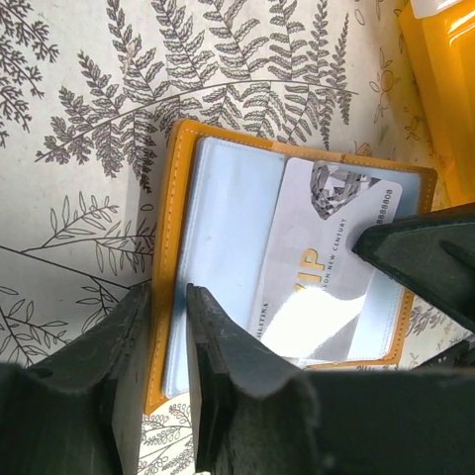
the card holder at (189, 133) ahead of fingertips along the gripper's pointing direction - 38 millimetres
